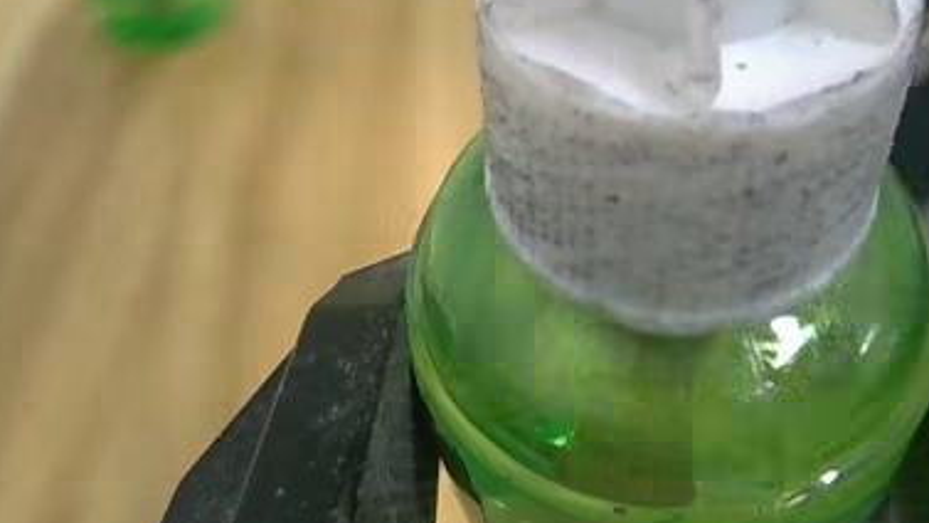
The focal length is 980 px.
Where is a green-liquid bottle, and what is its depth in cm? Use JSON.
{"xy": [669, 482], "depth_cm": 6.3}
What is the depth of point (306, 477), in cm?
6.1
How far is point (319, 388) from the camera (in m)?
0.067
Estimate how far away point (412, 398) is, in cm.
7.3
